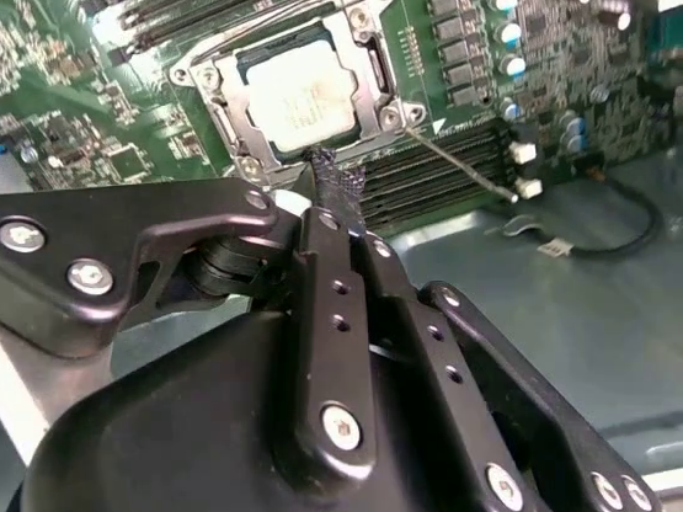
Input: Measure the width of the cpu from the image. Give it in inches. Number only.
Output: 1.9
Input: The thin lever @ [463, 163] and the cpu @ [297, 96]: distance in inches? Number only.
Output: 3.5
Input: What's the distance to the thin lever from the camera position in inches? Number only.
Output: 9.4
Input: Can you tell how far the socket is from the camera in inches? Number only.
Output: 8.7
